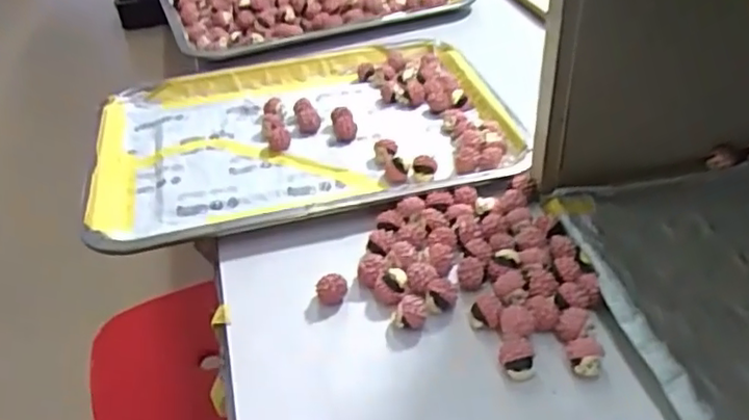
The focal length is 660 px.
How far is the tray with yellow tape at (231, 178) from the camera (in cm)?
59.5
